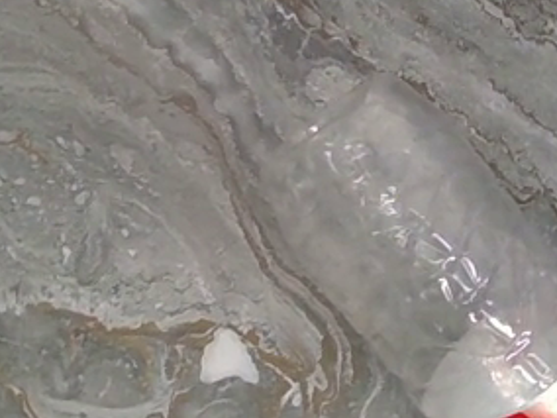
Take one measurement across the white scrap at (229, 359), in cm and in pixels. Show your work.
True span ≈ 1.6 cm
Edge pixels: (229, 328), (229, 377)
Span in pixels = 377 - 328 = 49 px
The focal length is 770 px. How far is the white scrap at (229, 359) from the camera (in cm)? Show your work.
Depth = focal length * true span / span in pixels = 770 * 1.6 / 49 = 25.1 cm
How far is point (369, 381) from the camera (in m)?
0.277
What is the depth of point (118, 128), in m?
0.266
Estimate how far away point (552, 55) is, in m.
0.405
